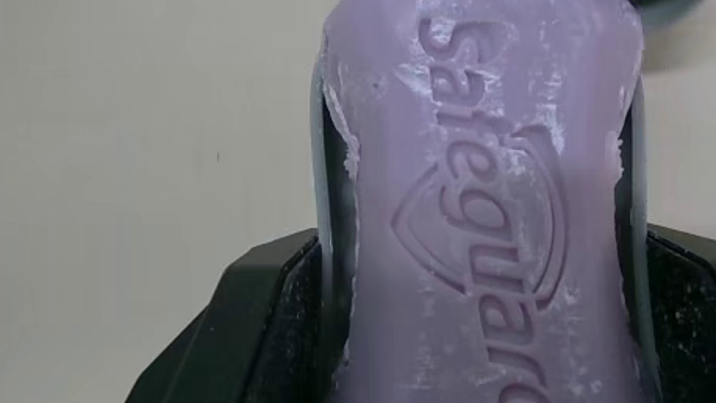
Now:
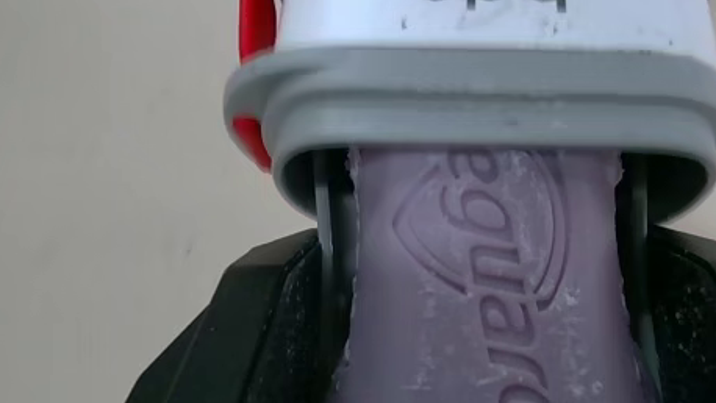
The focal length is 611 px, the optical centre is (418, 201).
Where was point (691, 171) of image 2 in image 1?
moved
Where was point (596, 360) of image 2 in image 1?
moved
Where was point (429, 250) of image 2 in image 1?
moved
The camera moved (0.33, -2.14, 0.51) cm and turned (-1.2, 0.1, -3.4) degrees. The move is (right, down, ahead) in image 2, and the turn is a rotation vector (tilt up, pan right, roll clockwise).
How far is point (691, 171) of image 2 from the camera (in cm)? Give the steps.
In image 1: it moved, so can't triangulate
Estimated depth ≈ 7.6 cm
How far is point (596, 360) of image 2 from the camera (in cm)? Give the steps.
In image 1: it moved, so can't triangulate
Estimated depth ≈ 7.3 cm
